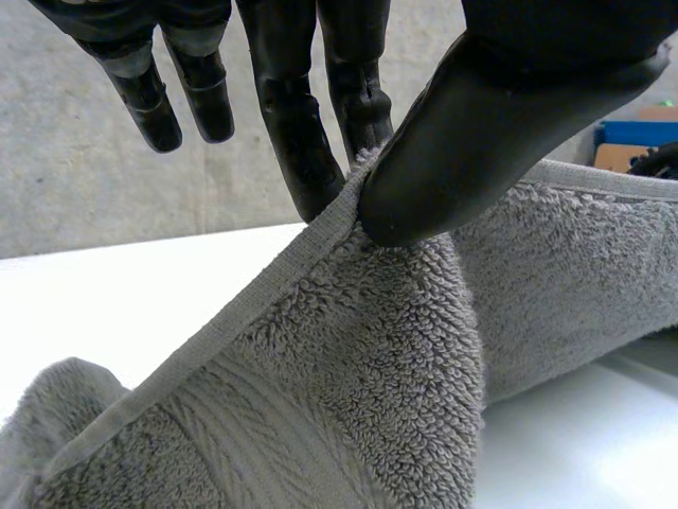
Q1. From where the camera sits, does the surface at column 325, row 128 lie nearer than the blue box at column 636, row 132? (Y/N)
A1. Y

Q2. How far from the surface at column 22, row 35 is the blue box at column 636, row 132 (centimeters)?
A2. 143.7 cm

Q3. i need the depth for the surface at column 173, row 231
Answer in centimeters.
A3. 66.1 cm

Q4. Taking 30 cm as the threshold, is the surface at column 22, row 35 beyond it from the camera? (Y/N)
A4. Y

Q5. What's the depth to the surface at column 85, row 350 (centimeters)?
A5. 33.6 cm

